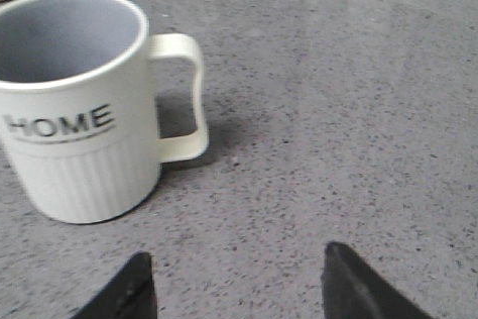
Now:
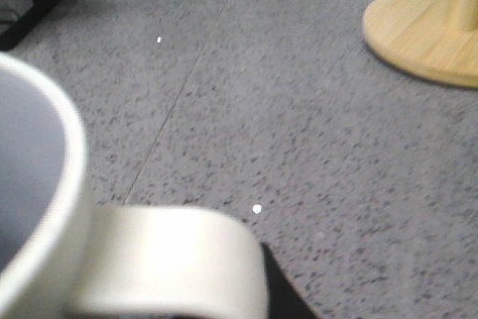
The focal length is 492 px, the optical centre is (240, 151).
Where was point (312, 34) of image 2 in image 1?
out of view
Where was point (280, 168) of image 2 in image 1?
out of view
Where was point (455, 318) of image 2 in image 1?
out of view
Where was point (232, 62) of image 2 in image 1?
out of view
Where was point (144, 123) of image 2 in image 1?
out of view
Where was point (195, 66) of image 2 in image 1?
out of view
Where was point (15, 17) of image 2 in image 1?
out of view
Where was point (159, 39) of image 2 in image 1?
out of view
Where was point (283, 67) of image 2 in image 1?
out of view
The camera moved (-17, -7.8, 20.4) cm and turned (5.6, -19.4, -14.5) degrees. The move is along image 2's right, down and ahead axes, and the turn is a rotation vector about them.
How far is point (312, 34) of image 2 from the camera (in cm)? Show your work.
Match in image 1: out of view, so can't triangulate
Depth ≈ 35.5 cm
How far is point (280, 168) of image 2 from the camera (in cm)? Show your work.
Match in image 1: out of view, so can't triangulate
Depth ≈ 23.9 cm
